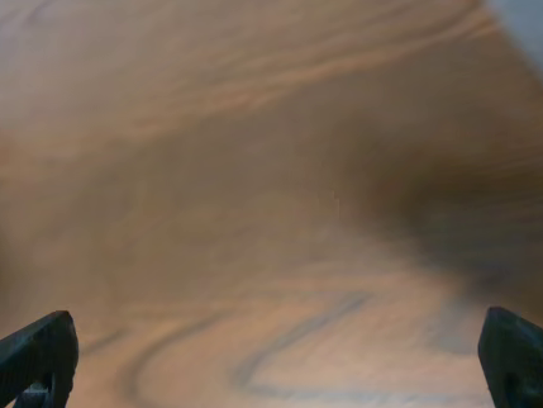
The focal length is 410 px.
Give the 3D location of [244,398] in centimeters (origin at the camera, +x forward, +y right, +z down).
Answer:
(28.4, -1.8, 13.3)

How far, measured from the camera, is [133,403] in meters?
0.313

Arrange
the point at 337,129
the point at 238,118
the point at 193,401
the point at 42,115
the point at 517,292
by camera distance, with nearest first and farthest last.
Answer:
the point at 517,292
the point at 193,401
the point at 337,129
the point at 238,118
the point at 42,115

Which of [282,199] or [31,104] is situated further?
[31,104]

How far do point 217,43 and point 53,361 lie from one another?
14.59 inches

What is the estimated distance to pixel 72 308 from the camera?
363mm

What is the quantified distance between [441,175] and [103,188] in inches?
11.91

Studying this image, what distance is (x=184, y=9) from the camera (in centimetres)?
43.9

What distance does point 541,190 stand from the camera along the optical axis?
0.258 metres

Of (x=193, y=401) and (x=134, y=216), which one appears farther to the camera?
(x=134, y=216)

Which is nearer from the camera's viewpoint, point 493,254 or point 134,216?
point 493,254

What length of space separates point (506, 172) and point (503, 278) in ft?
0.229

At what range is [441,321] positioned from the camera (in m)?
0.255

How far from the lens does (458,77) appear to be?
302 mm

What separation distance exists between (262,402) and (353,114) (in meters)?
0.221

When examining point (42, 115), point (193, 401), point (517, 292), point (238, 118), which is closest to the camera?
point (517, 292)

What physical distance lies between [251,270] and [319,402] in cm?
10.1

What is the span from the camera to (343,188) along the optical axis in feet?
1.008

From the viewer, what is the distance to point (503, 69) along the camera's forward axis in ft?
0.958

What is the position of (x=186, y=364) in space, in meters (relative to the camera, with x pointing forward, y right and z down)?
(0.307, -0.063, 0.119)

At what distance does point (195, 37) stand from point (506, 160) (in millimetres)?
312

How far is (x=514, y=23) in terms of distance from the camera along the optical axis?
298 mm

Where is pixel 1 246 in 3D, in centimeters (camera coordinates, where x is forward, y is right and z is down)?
(42.2, -27.7, 4.3)
